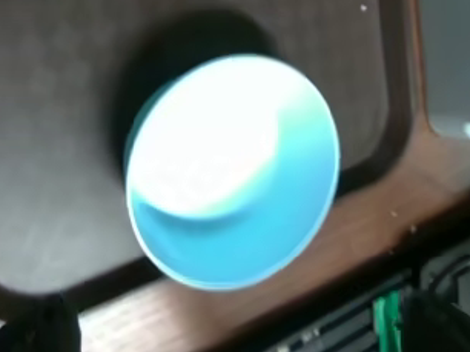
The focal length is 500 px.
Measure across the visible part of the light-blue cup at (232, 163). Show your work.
Physical size ≈ 11.9 cm
Opposite edges: (232, 56), (232, 288)
Size in the image = 288 − 56 = 232 px
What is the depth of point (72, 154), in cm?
25.6
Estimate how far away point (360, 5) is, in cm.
32.3
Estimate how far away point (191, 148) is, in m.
0.286
